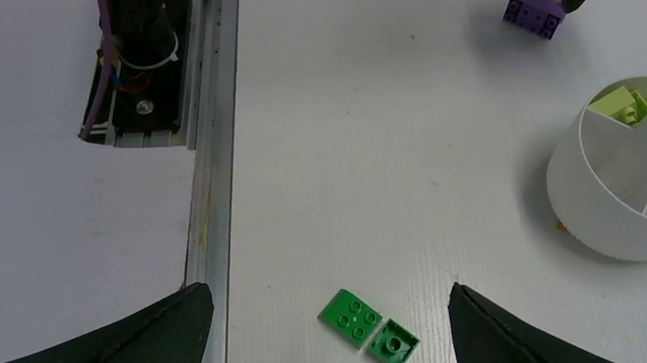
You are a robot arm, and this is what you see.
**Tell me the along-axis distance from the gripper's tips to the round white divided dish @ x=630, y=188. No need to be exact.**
19 centimeters

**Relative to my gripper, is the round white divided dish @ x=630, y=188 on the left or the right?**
right

